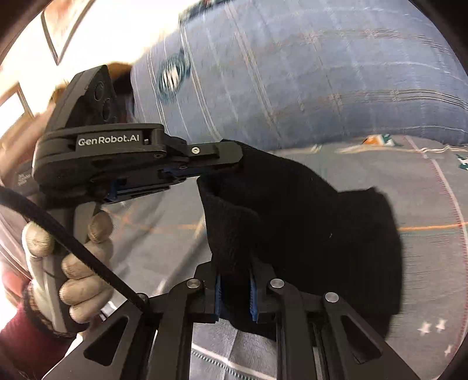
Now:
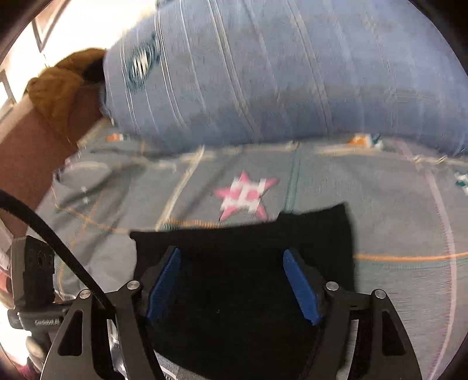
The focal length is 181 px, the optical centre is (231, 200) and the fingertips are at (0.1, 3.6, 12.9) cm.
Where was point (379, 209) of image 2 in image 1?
[394, 193]
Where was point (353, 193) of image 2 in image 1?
[372, 182]
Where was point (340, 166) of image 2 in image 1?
[359, 161]
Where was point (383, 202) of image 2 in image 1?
[397, 187]
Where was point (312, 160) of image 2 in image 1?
[335, 158]
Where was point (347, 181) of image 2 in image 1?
[366, 173]
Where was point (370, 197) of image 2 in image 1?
[386, 184]
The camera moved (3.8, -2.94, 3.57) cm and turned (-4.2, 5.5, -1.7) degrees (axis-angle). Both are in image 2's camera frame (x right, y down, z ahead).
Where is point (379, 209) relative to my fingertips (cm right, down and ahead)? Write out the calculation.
In image 1: (394, 193)
Lens distortion: too large to triangulate
Estimated depth ≈ 16.7 cm
Right of the camera ≈ 18.2 cm
Down from the camera ≈ 1.0 cm
From the fingertips = (right, down, depth) - fingertips = (18.2, 1.0, 16.7) - (0.1, 3.6, 12.9) = (18.1, -2.6, 3.8) cm
Would closing now pinch that exact spot? no
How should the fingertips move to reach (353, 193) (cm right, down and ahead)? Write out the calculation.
In image 1: (372, 182)
Lens distortion: too large to triangulate
Estimated depth ≈ 19.8 cm
Right of the camera ≈ 16.0 cm
Down from the camera ≈ -1.0 cm
From the fingertips = (right, down, depth) - fingertips = (16.0, -1.0, 19.8) - (0.1, 3.6, 12.9) = (15.9, -4.6, 6.9) cm
Would closing now pinch that exact spot? no
